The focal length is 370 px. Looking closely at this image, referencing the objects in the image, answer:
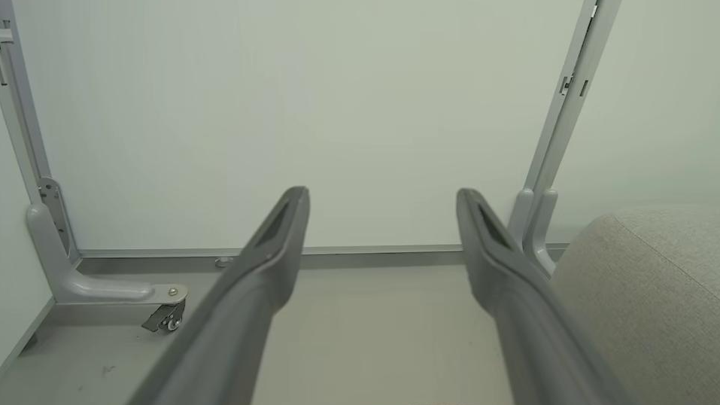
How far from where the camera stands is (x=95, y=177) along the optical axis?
667mm

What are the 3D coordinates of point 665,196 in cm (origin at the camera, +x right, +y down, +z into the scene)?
(79.8, -1.5, 92.2)

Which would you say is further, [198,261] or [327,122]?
[198,261]

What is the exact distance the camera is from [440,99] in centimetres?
70.1

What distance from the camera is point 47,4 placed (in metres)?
0.520

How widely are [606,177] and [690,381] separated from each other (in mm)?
563

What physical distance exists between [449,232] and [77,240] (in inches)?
30.41

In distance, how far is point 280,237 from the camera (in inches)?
3.42

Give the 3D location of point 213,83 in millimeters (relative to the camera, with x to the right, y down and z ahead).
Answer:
(-248, -201, 620)

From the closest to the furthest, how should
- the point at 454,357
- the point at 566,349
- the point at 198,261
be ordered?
the point at 566,349, the point at 454,357, the point at 198,261

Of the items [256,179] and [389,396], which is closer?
[389,396]

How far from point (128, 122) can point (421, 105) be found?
52.3 cm

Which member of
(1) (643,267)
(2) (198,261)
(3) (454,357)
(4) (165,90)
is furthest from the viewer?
(2) (198,261)

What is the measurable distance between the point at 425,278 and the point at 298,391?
0.393 meters

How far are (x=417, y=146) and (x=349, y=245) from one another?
0.887 feet

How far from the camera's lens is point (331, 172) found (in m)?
0.743

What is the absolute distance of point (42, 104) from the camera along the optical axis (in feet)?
1.933

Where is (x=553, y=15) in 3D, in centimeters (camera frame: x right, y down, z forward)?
(36.2, -35.0, 65.3)

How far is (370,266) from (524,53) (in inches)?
22.63

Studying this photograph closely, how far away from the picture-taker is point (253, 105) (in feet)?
2.128

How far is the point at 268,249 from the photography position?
0.274 feet

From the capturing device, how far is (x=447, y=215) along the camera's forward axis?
84.2cm
